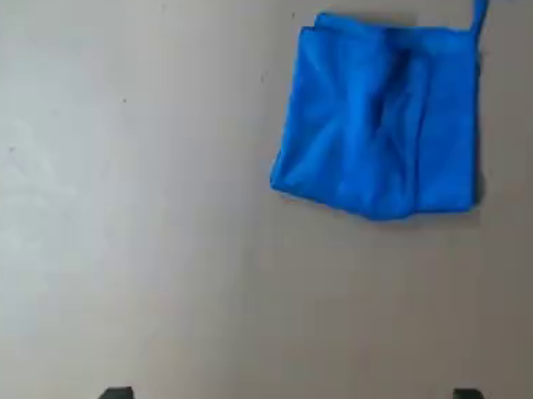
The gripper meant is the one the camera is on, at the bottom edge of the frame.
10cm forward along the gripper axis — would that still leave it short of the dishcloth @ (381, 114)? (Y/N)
Y
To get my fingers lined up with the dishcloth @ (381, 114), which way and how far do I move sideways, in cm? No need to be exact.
5cm right
